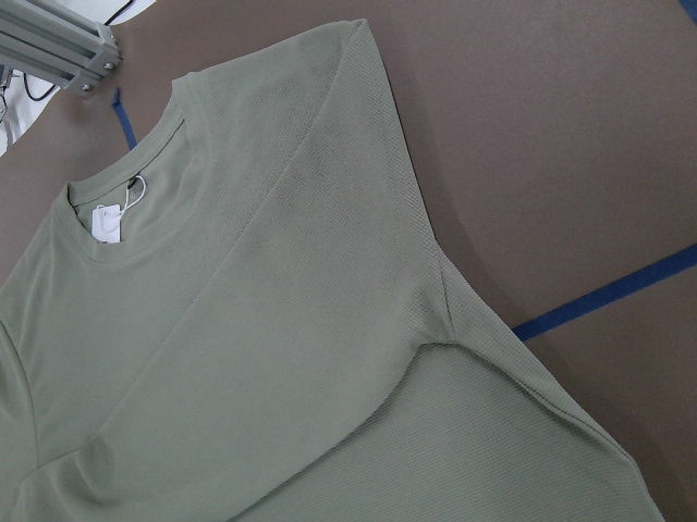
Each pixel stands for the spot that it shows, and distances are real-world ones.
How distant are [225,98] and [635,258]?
32.4 cm

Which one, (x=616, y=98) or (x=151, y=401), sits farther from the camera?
(x=151, y=401)

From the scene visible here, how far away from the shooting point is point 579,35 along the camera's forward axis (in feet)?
0.98

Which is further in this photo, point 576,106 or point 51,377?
point 51,377

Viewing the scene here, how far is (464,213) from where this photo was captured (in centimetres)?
32.6

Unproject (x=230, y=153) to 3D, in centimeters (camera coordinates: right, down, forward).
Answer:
(-9.8, -8.7, 41.3)

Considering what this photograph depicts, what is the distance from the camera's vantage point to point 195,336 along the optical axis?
0.42 m

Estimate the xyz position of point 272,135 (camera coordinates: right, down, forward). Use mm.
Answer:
(-61, -98, 396)

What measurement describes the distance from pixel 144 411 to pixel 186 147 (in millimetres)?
232

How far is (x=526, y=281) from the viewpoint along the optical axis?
30.5cm

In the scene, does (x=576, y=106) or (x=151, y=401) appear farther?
(x=151, y=401)

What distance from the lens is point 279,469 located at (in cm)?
36.8

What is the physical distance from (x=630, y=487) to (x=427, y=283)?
0.516ft

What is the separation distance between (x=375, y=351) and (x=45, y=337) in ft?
1.19

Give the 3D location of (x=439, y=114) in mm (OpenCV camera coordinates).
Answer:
(60, -97, 337)

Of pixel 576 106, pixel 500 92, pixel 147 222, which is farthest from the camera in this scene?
pixel 147 222

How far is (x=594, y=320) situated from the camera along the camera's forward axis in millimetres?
288

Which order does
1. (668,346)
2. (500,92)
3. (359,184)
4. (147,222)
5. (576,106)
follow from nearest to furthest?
(668,346) < (576,106) < (500,92) < (359,184) < (147,222)

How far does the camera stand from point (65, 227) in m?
0.50

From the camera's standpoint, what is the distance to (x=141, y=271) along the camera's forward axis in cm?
44.9

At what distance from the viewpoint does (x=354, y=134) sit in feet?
1.18

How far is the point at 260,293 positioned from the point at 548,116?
236 mm

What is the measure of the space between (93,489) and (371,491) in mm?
274
